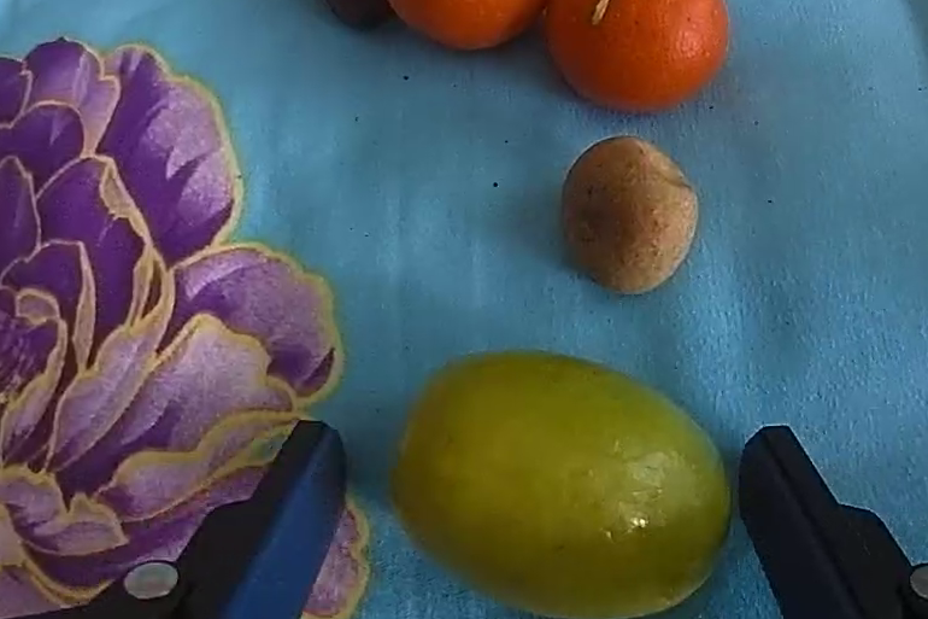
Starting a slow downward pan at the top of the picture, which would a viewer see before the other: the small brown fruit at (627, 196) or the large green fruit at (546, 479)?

the small brown fruit

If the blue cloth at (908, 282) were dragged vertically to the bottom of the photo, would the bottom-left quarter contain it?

no

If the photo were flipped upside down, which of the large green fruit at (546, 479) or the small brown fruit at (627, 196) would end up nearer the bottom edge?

the small brown fruit

